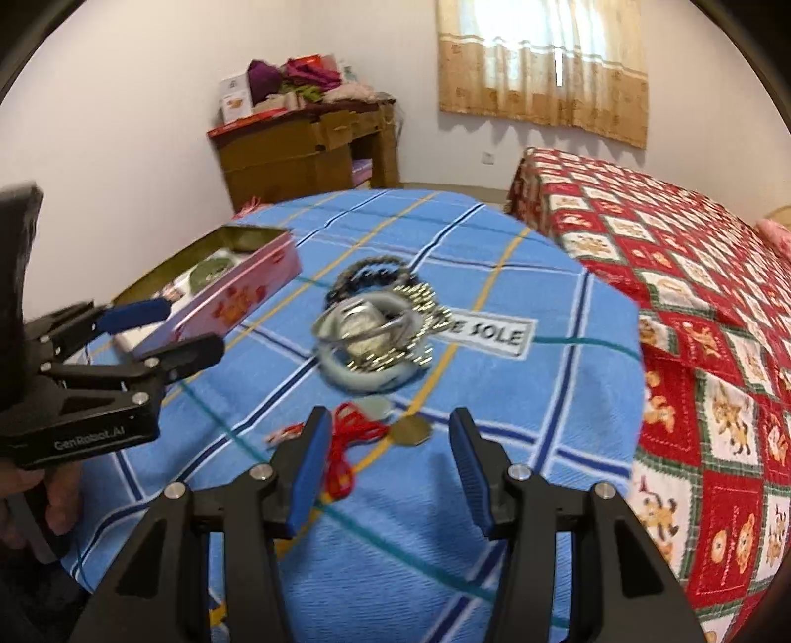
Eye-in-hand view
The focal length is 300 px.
(1) Would turning the camera right swing it away from or toward the pink tin box at [215, 282]?
Solution: away from
(2) Which vertical line of a 3x3 composition grid lies farther from the pink tin box at [215, 282]: left or right?
Solution: right
